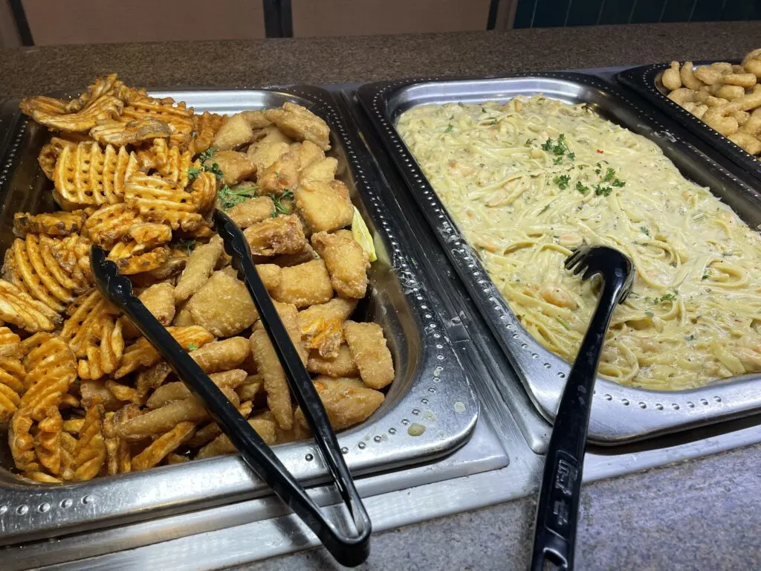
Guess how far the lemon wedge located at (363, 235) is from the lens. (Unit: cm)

The distance from the camera to the lemon wedge located at (363, 235) is 49.7 centimetres.

